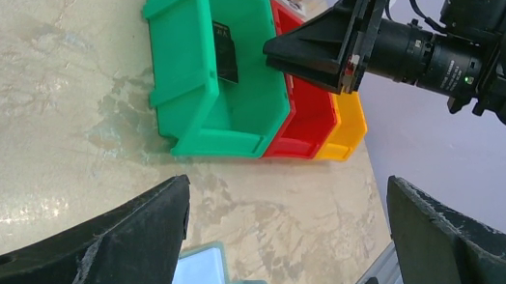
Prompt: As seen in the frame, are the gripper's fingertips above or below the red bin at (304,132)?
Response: below

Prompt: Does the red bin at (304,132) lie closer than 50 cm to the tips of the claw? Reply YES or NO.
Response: YES

